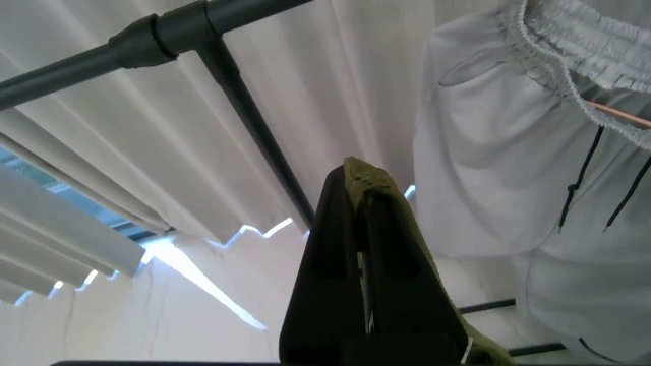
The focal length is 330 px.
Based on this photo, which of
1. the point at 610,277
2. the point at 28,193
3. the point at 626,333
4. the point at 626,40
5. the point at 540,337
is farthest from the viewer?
the point at 28,193

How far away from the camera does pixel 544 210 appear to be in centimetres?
50.0

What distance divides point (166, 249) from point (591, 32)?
1721 millimetres

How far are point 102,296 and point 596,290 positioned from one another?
1858 millimetres

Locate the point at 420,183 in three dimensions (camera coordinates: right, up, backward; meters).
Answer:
(0.199, 0.003, -0.682)

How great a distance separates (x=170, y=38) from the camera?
0.826ft

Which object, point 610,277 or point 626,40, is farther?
point 610,277

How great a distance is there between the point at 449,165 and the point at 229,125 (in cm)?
73.5

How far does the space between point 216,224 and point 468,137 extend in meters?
1.23

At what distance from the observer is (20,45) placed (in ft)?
2.67

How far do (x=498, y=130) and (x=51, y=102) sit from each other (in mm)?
1176

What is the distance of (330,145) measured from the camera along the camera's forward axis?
1206 millimetres

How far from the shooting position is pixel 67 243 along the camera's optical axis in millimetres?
1354

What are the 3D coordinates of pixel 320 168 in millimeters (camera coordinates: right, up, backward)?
(-10, 65, -1289)

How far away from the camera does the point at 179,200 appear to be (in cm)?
130.3

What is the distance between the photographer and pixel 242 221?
4.970 ft

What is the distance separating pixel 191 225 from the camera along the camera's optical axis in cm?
145.7

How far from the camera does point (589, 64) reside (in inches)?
13.08

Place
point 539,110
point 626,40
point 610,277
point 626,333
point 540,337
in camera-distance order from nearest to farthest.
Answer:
point 626,40 < point 539,110 < point 610,277 < point 626,333 < point 540,337

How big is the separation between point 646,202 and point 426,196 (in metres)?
0.36

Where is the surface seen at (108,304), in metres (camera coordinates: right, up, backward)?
(-1.003, -0.557, -1.525)

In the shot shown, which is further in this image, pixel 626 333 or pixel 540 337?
pixel 540 337

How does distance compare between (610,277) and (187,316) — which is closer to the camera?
(610,277)
